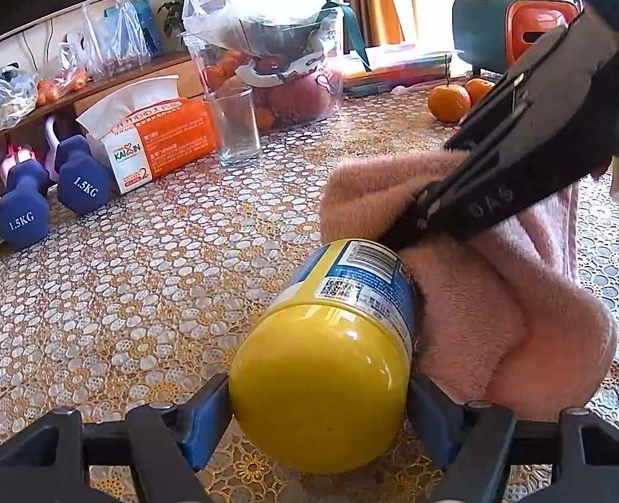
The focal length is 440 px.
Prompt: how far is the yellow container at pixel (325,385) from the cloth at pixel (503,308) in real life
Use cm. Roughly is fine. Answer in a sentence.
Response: The actual distance between the cloth at pixel (503,308) and the yellow container at pixel (325,385) is close to 10 centimetres.

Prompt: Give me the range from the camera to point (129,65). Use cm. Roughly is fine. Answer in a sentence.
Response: The range from the camera to point (129,65) is 150 centimetres.

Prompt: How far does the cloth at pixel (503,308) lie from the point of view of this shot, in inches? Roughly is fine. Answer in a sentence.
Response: The cloth at pixel (503,308) appears at a camera distance of 7 inches.

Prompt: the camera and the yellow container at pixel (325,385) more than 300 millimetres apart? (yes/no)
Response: No

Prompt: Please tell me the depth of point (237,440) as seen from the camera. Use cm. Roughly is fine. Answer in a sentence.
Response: The camera is separated from point (237,440) by 19 centimetres.

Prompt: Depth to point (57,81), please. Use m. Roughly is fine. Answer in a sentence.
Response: Point (57,81) has a depth from the camera of 1.36 metres.

